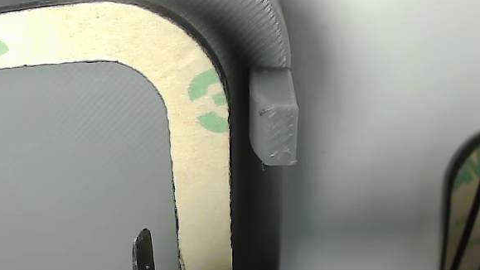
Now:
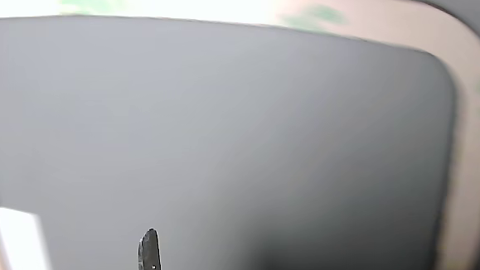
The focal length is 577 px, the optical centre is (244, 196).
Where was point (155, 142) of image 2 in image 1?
out of view
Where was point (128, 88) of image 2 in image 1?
out of view
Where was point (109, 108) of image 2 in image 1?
out of view
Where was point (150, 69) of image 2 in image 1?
out of view
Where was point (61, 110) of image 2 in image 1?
out of view
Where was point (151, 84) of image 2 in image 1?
out of view
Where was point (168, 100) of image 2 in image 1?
out of view
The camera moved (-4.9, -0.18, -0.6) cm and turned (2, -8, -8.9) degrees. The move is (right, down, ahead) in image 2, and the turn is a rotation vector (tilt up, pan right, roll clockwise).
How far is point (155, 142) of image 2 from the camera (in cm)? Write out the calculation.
Match in image 1: out of view, so can't triangulate
Depth by eye ≈ 15.9 cm
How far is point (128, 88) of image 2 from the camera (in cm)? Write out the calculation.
Match in image 1: out of view, so can't triangulate
Depth by eye ≈ 15.0 cm
